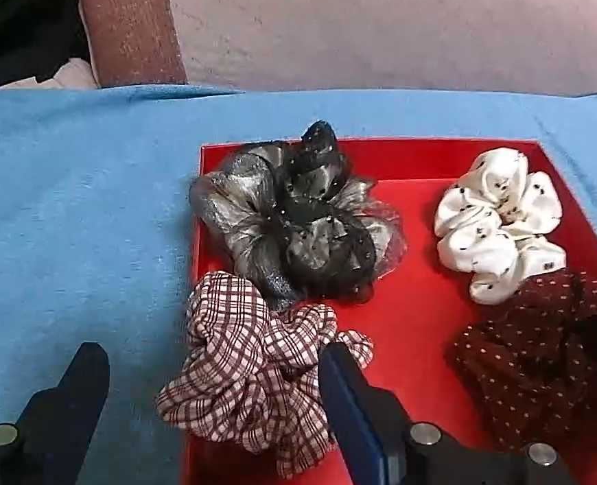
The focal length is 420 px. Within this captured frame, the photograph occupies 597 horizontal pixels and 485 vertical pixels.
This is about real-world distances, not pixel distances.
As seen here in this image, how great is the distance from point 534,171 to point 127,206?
11.00 inches

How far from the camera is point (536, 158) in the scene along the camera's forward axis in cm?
26.0

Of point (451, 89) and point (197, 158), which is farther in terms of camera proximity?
point (451, 89)

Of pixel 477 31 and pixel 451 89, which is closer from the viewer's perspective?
pixel 477 31

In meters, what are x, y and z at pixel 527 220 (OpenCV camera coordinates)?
(0.135, -0.012, 0.221)

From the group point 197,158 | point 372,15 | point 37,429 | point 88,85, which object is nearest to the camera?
point 37,429

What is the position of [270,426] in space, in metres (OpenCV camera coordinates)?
(-0.008, 0.064, 0.137)

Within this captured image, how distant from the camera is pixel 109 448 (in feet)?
0.515

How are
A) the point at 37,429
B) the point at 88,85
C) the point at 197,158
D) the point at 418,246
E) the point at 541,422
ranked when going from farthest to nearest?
the point at 88,85 > the point at 197,158 > the point at 418,246 > the point at 541,422 > the point at 37,429

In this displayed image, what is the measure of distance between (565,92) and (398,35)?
0.235 m

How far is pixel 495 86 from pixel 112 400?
44.9 cm

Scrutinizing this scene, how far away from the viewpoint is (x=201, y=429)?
0.132 metres

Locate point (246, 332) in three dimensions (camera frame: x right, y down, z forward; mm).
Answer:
(-17, 31, 141)

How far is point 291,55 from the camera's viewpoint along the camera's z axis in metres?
0.360

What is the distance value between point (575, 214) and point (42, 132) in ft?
1.318

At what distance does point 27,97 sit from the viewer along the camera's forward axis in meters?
0.323

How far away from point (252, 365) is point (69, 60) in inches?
16.29

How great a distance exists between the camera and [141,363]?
0.186 meters

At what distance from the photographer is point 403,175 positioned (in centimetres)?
26.8

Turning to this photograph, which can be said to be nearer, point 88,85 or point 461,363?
point 461,363

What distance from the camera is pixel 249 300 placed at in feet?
0.509

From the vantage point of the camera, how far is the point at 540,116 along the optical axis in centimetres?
35.9

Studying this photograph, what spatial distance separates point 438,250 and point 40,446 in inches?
8.23
